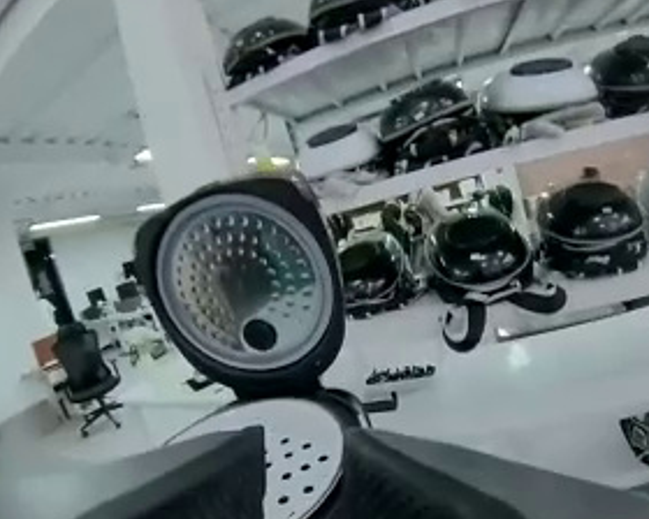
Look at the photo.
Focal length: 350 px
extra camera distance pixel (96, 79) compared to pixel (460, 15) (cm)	136
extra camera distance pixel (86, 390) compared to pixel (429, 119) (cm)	232
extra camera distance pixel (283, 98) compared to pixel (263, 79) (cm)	20
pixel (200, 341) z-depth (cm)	46
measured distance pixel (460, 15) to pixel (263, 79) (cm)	60
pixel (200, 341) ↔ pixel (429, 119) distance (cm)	79
